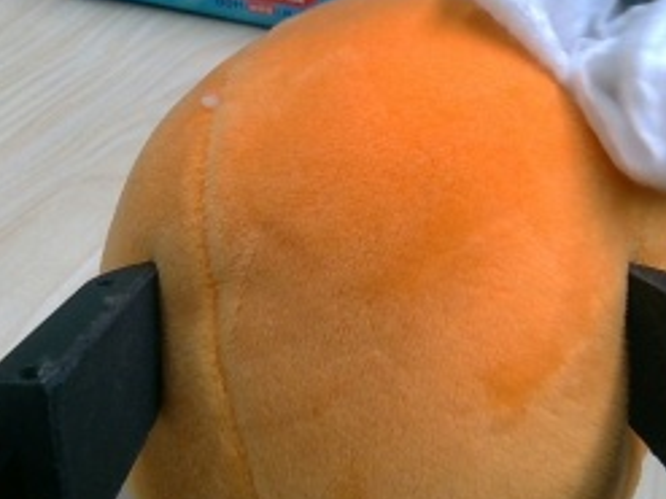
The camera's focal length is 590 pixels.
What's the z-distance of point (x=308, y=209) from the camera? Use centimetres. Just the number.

7.7

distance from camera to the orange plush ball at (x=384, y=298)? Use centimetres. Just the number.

7.5

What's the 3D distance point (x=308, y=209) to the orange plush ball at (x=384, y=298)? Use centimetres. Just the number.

1.5

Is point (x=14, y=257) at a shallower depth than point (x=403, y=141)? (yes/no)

no

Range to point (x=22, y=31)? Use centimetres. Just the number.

26.0

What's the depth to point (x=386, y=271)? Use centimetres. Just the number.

7.6

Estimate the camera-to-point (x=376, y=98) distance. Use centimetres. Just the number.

8.2

